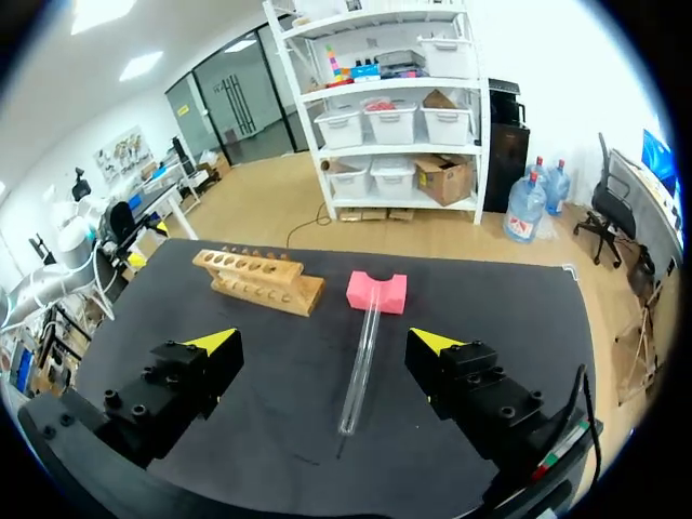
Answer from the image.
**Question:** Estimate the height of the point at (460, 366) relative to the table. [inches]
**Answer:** 8.4 inches

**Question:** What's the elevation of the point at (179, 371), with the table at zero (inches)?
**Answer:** 9.4 inches

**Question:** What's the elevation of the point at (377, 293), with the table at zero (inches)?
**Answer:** 0.8 inches

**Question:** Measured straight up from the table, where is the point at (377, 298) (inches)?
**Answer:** 0.7 inches

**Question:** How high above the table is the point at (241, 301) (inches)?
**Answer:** 0.0 inches

